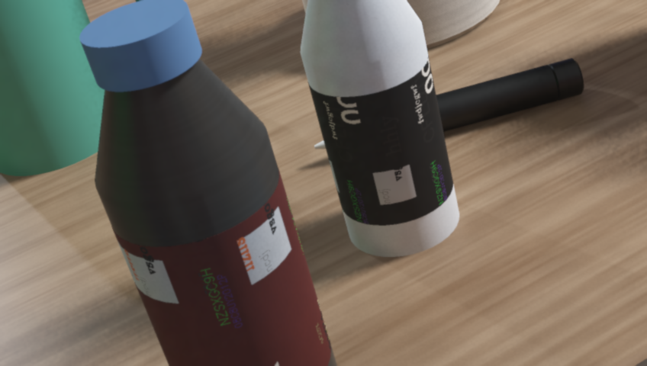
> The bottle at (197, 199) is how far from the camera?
0.275m, roughly.
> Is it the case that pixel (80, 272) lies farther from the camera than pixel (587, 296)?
yes
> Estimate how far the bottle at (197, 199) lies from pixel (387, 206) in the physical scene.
Straight line: 0.121m.
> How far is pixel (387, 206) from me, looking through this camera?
I'd say 0.382m.
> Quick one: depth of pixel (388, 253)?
Somewhere near 0.394m.
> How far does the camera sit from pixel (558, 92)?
0.458m or so.
